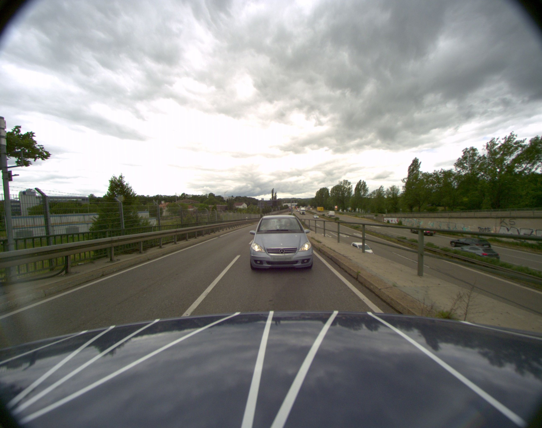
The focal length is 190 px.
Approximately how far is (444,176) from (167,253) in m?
60.9

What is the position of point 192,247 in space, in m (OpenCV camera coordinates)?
(-4.36, 1.75, 10.49)

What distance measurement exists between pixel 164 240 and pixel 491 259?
26.6m

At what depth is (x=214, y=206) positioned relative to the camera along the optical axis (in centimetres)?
2695

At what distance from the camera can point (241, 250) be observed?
9421mm

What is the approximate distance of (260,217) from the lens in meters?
61.0

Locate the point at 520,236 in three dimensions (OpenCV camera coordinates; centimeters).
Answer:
(3477, 283, 2661)

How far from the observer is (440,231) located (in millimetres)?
34751

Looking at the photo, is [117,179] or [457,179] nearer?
[117,179]

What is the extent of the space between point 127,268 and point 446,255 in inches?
1167

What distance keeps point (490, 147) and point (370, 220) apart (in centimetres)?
3285

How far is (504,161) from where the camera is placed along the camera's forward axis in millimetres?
46002

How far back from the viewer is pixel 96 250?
220 inches

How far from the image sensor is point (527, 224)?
25.9 meters

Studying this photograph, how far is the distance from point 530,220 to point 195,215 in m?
42.1

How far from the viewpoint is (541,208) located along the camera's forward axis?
31.2 m

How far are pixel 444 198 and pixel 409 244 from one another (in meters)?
29.3

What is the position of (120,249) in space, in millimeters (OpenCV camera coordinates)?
(-5112, 1118, 6427)

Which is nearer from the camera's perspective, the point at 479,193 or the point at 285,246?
the point at 285,246

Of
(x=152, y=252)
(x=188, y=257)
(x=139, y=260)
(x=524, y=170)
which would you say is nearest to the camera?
(x=139, y=260)

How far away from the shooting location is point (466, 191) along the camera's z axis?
174 ft

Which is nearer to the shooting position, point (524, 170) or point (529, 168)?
point (524, 170)

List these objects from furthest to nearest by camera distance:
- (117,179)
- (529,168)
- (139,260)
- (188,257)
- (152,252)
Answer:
(529,168) → (117,179) → (152,252) → (188,257) → (139,260)
